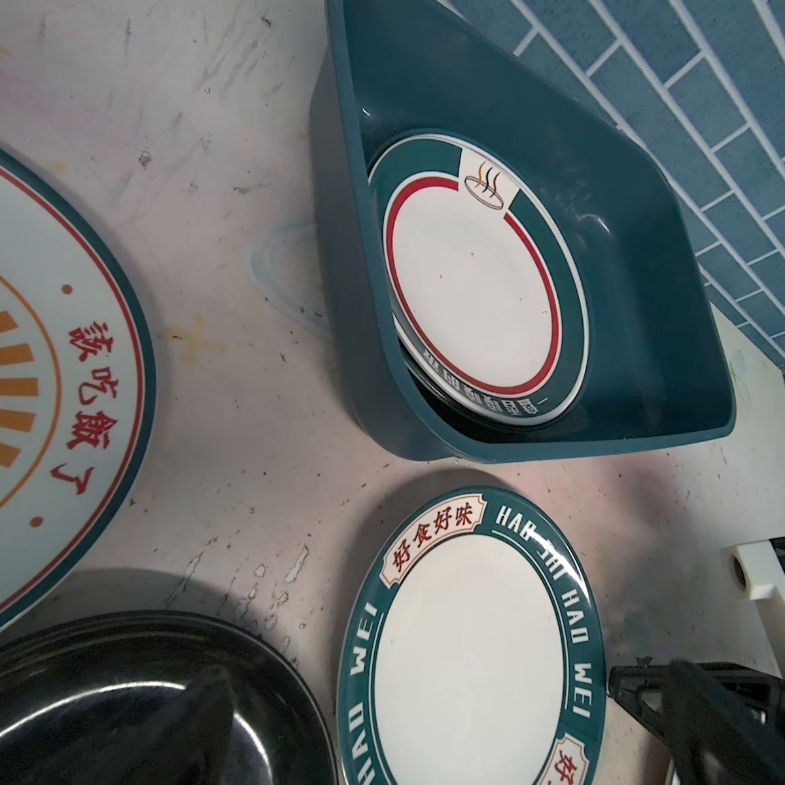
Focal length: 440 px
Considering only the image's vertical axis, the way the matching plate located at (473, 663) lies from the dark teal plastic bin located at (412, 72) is down.
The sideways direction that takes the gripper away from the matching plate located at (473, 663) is left.
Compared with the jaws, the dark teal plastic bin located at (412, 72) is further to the left in the image.
